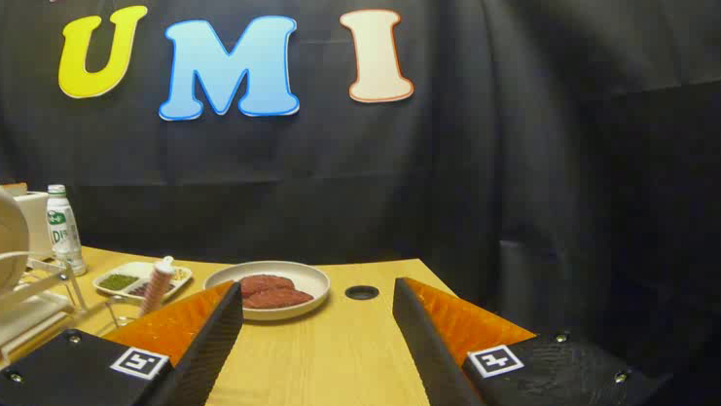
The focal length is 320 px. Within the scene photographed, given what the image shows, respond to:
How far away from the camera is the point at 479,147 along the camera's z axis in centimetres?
74.3

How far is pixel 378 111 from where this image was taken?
741mm

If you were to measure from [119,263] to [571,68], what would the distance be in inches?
42.41

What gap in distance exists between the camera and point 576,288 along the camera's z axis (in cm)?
55.5

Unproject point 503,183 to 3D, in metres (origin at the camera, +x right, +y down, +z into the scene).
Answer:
(0.353, -0.044, 0.729)

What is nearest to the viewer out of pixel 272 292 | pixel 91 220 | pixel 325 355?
pixel 325 355

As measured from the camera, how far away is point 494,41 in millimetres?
681

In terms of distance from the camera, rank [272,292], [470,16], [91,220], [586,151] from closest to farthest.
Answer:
1. [272,292]
2. [586,151]
3. [91,220]
4. [470,16]

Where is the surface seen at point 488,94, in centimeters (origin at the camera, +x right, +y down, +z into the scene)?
(33.4, -29.8, 71.8)

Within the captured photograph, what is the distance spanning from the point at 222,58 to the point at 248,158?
294 mm

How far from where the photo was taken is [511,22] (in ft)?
2.056

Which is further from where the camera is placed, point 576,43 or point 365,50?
point 365,50

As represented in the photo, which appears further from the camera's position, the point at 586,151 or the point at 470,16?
the point at 470,16

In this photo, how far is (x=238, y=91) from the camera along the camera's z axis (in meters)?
0.667

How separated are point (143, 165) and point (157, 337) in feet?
2.389

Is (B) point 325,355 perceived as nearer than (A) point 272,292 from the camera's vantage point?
Yes

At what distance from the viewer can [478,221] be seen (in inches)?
30.75

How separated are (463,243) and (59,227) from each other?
89.9 centimetres

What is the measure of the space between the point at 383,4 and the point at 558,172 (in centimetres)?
67.0

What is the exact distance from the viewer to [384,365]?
0.300m

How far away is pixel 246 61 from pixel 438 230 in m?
0.678

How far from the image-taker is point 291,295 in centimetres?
44.4

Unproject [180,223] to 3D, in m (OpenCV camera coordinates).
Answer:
(-0.425, 0.069, 0.677)
